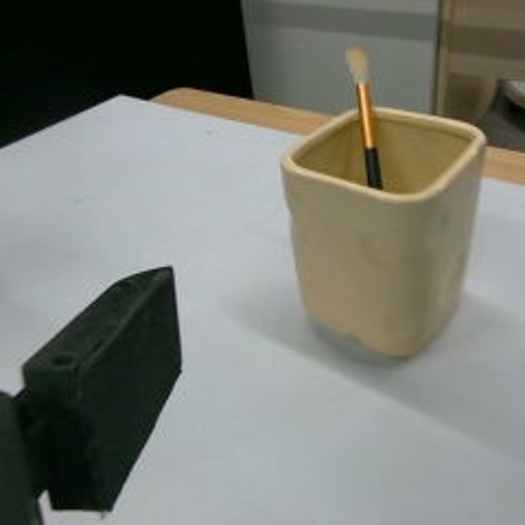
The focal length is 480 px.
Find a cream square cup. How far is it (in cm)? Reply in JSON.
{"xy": [379, 239], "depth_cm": 21.0}
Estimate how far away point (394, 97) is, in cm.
154.5
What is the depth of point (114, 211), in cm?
41.5
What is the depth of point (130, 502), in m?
0.216
